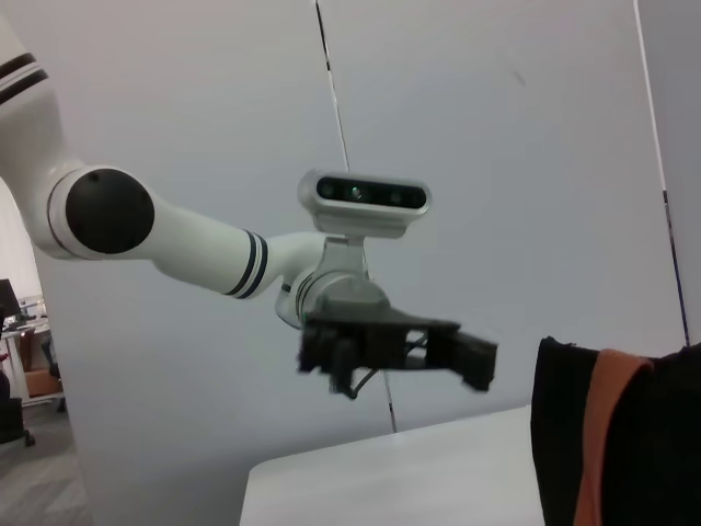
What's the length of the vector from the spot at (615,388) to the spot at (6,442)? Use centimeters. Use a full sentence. The spot at (615,388) and the spot at (6,442) are 429.9 cm apart.
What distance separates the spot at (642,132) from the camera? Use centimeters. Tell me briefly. The spot at (642,132) sits 89.7 cm from the camera.
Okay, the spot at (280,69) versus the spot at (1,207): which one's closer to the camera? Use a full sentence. Looking at the spot at (280,69) and the spot at (1,207), the camera sits closer to the spot at (280,69).
